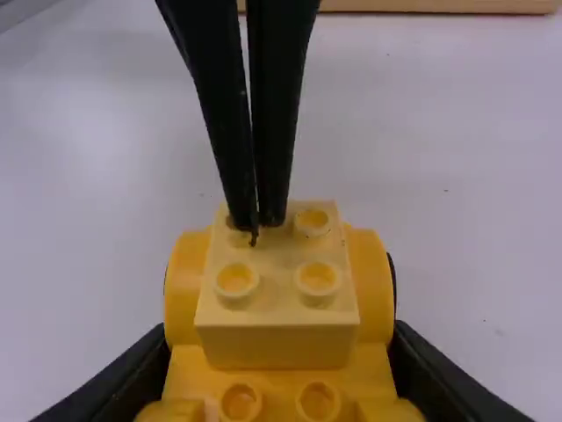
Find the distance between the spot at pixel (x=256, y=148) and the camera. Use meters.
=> Roughly 0.067 m from the viewpoint.
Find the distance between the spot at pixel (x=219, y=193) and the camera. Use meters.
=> Roughly 0.154 m from the viewpoint.
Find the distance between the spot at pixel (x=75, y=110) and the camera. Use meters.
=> Roughly 0.205 m from the viewpoint.
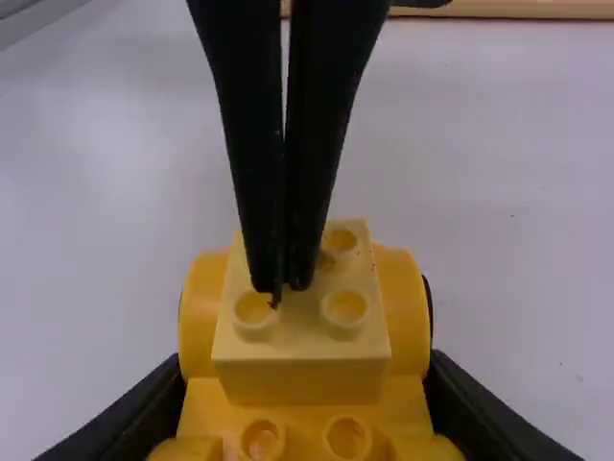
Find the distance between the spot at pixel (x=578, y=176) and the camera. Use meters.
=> Roughly 0.167 m from the viewpoint.
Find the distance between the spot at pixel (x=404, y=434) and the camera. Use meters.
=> Roughly 0.069 m from the viewpoint.
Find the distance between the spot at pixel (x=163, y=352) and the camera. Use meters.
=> Roughly 0.111 m from the viewpoint.
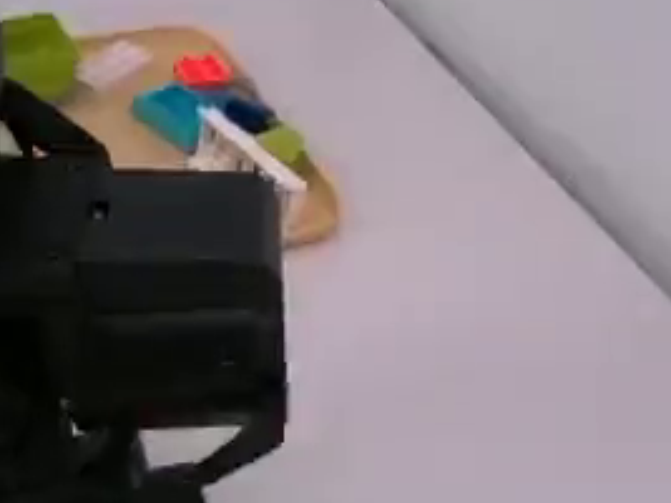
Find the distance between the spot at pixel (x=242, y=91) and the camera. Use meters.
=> Roughly 0.705 m from the viewpoint.
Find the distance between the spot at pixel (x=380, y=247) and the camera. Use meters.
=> Roughly 0.625 m from the viewpoint.
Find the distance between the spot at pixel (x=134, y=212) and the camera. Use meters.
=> Roughly 0.247 m from the viewpoint.
